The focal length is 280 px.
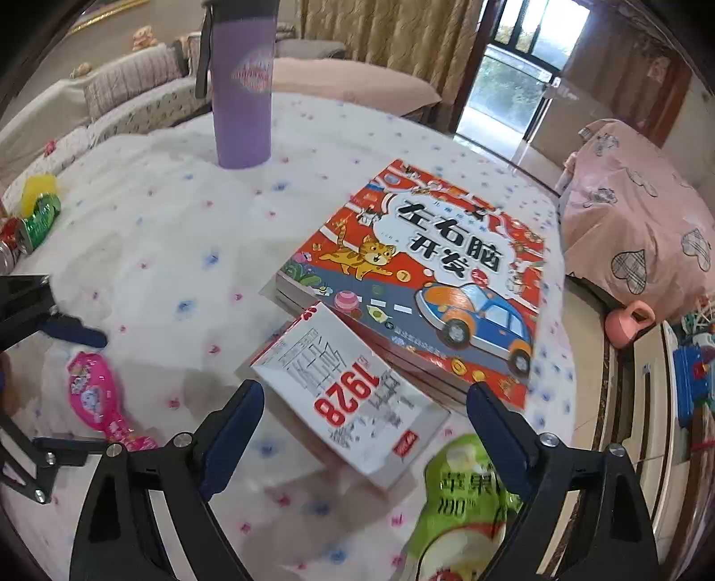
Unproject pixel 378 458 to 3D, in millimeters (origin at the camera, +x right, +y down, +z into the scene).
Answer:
(7, 66, 107)

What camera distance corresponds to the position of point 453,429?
14.2cm

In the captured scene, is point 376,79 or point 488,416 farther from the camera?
point 376,79

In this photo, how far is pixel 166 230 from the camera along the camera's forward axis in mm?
186

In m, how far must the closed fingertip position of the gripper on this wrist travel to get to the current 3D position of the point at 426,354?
0.035

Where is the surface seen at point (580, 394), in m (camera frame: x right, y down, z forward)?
(0.771, 0.313, 0.716)

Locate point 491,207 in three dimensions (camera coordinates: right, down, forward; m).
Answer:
(0.116, -0.090, 0.218)

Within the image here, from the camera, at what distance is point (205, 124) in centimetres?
30.7

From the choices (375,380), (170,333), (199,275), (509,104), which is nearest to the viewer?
(375,380)

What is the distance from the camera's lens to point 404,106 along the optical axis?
48.38 inches

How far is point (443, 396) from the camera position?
5.77 inches

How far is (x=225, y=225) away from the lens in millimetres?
197

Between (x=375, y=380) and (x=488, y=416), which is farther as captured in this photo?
(x=375, y=380)

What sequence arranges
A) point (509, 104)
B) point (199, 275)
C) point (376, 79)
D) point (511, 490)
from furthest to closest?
point (509, 104) → point (376, 79) → point (199, 275) → point (511, 490)

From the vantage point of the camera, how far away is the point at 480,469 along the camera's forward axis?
12.1 centimetres

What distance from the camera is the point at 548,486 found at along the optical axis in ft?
0.154

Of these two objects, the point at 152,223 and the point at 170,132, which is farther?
the point at 170,132

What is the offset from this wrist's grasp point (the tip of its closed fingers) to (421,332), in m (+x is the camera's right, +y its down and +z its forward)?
(0.029, -0.023, 0.014)

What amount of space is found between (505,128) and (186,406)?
11.916 feet

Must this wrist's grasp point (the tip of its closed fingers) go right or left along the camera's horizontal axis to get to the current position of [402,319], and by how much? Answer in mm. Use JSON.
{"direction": "right", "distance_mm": 20}

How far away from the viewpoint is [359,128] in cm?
33.0

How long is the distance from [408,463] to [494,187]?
0.332 metres

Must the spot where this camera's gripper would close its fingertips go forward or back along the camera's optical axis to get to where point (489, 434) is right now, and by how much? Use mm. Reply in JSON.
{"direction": "back", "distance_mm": 44}

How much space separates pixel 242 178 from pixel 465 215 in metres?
0.211

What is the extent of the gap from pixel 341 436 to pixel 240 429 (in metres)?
0.045

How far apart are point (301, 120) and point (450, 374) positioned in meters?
0.386

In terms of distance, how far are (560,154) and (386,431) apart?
346.8 cm
